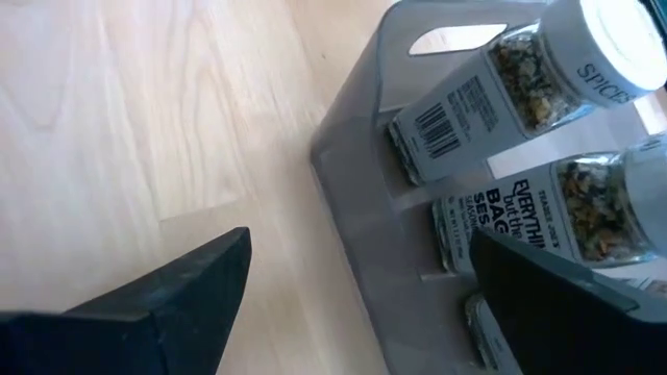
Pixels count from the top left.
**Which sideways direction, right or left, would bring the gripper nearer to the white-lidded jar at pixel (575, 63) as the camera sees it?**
right

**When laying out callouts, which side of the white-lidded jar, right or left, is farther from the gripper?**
right

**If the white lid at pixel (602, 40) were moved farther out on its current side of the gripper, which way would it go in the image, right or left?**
right

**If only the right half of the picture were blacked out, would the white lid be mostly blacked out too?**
yes

